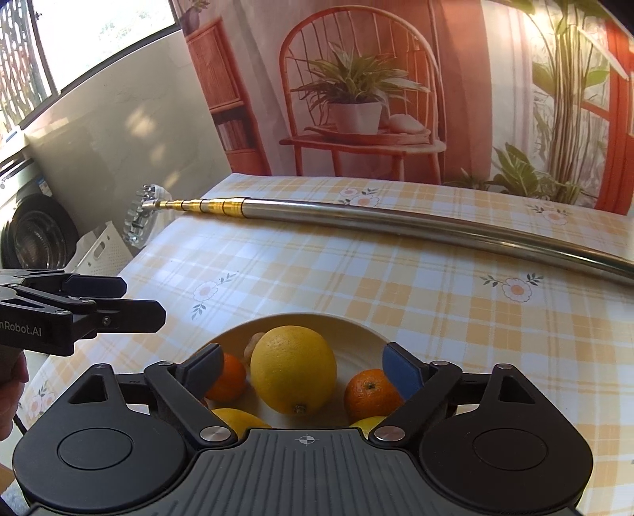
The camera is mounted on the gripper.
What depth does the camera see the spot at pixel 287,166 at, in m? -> 0.882 m.
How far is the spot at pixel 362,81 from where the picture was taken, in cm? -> 57.5 cm.
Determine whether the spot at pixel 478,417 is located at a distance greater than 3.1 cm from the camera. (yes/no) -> Yes.
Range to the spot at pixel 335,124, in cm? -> 69.7 cm.
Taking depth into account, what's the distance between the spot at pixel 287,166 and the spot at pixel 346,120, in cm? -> 26.7 cm.
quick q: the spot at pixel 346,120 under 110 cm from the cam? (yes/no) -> Yes.
